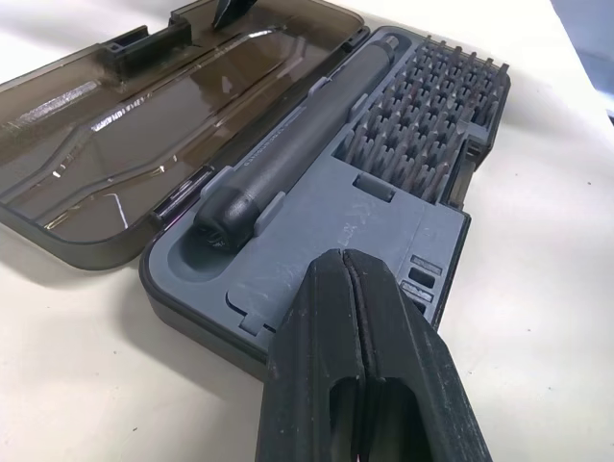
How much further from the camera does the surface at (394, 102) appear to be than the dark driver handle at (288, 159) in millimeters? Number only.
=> 38
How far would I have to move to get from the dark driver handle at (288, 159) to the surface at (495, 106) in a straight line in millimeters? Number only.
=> 109
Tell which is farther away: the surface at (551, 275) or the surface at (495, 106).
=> surface at (495, 106)
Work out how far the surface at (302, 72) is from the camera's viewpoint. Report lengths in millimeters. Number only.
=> 185
